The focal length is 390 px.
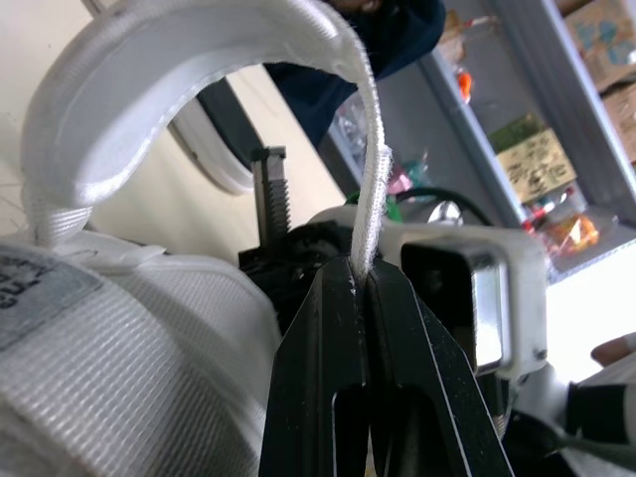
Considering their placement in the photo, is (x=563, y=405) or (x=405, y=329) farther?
(x=563, y=405)

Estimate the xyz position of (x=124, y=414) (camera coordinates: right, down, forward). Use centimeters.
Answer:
(-3.1, 2.8, 6.1)

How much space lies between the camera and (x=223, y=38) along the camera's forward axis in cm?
7.3

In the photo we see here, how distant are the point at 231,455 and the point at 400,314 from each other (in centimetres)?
4.3

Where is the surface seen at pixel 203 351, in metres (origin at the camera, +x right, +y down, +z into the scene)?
(-0.024, 0.024, 0.082)

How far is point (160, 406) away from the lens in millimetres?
66

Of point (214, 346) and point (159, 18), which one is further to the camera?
point (214, 346)

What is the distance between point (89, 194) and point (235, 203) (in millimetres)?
212

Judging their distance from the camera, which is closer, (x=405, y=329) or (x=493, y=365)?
(x=405, y=329)

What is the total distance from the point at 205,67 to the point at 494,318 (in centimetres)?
9.5

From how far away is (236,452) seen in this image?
0.248 ft

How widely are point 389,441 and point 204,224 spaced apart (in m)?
0.207

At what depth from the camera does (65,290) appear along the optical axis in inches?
2.60

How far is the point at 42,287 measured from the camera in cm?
6.4

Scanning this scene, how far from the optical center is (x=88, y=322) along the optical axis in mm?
64

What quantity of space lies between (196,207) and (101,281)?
18.0 centimetres

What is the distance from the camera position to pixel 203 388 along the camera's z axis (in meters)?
0.076

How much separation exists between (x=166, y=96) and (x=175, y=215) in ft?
0.507

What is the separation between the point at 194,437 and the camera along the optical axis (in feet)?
0.228

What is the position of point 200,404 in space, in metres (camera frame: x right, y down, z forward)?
(-0.023, 0.031, 0.073)

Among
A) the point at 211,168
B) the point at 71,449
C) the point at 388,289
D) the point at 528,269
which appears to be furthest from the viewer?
the point at 211,168

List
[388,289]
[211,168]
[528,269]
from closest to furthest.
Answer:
[388,289] < [528,269] < [211,168]

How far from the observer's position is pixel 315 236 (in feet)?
0.574
